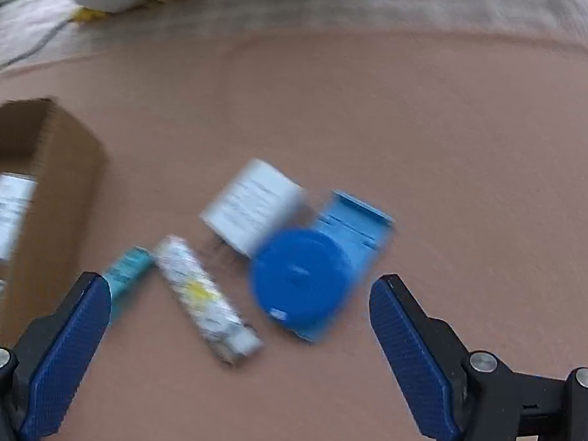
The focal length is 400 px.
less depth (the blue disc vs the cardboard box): the blue disc
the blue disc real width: 4.9 centimetres
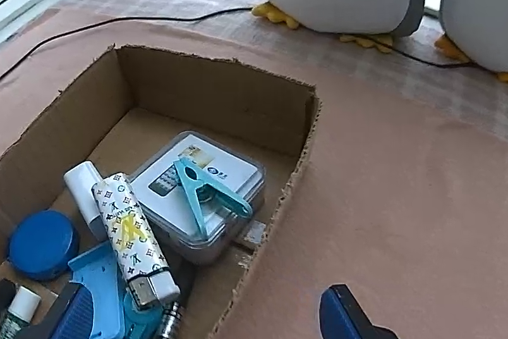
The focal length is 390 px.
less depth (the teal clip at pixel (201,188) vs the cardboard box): the teal clip
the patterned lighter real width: 2.3 centimetres
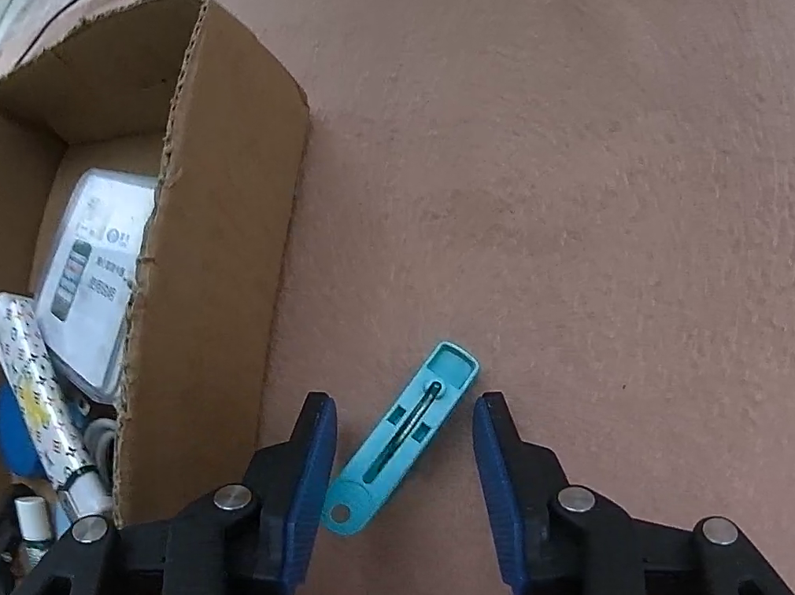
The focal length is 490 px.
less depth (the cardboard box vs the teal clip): the teal clip
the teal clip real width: 1.3 centimetres
